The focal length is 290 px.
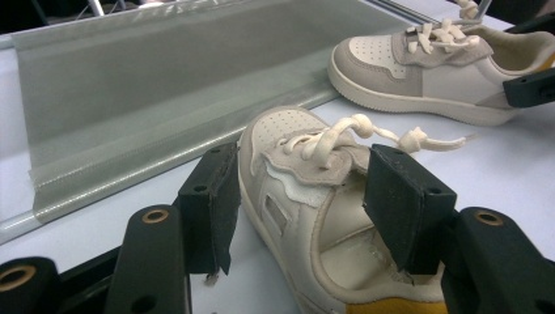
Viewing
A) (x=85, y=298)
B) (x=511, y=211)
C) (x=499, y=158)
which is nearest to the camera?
(x=85, y=298)

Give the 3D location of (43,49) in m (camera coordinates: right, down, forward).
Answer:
(-0.247, -0.115, 0.298)

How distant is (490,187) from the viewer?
197 mm

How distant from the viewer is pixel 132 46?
12.09 inches

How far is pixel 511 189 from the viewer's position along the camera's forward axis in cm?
19.6

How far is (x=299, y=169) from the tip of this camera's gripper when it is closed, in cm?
0.3

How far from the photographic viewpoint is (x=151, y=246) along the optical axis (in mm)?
60

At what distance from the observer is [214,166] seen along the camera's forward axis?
8.9 centimetres

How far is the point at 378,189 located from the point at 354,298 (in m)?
0.04

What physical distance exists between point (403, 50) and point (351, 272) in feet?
0.58

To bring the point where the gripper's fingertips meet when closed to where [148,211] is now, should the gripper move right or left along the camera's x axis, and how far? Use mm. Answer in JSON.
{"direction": "left", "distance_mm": 42}

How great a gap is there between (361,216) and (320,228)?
0.03 m

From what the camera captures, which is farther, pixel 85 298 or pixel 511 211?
pixel 511 211

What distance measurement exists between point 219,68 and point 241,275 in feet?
0.67

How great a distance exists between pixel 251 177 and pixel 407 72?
0.15 m

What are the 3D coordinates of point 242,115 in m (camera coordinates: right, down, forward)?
(-0.029, -0.034, 0.234)

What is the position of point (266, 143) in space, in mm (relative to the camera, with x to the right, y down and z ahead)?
(-6, -8, 165)

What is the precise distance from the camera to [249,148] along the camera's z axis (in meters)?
0.17

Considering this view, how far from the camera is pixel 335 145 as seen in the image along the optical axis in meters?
0.12

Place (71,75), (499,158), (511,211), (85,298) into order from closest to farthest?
(85,298) < (511,211) < (499,158) < (71,75)

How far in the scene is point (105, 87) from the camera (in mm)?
257

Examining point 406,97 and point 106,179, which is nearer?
point 106,179

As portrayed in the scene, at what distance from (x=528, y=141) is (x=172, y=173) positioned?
0.28 metres

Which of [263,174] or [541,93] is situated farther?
[541,93]

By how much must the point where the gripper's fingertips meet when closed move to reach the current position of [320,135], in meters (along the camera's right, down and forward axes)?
(0.011, -0.018, 0.022)

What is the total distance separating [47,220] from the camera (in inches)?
6.62

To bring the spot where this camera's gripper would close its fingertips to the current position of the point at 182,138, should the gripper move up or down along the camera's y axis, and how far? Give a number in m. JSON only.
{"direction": "up", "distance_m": 0.022}
